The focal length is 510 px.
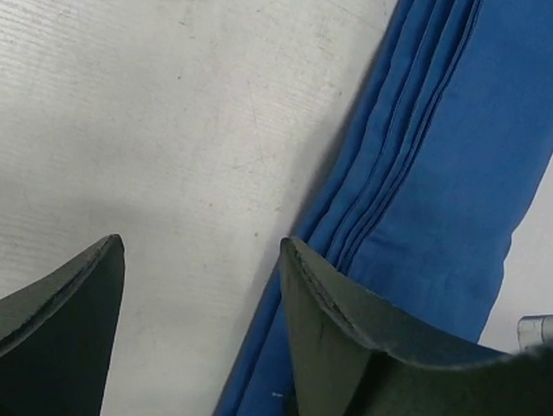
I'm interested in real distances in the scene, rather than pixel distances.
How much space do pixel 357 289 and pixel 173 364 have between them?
0.214m

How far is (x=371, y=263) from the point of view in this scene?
312mm

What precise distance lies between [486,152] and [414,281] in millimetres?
93

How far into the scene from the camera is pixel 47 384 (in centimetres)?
8.3

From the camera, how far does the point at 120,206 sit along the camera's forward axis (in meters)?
0.250

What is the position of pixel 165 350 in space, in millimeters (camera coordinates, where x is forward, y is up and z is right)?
(285, -80, -63)

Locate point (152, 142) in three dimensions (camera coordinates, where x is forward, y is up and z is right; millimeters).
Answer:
(251, 33, -62)

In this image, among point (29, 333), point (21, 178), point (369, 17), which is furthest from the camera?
point (369, 17)

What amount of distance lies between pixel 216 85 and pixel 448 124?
0.458 ft

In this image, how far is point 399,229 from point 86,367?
0.769 ft

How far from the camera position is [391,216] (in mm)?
305

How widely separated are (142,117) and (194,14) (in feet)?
0.188

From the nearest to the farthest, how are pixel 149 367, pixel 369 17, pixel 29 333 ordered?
pixel 29 333 → pixel 149 367 → pixel 369 17

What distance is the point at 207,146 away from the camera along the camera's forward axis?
0.269 metres

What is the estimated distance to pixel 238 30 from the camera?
26.3cm

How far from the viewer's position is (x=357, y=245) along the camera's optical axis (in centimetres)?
30.9

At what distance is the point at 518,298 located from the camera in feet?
1.560

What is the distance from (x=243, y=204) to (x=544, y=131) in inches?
9.03

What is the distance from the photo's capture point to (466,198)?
334 millimetres

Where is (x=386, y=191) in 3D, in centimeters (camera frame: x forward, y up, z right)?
(30.6, 1.0, 6.3)

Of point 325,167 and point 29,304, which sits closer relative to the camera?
point 29,304

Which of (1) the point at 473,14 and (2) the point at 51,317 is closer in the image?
(2) the point at 51,317
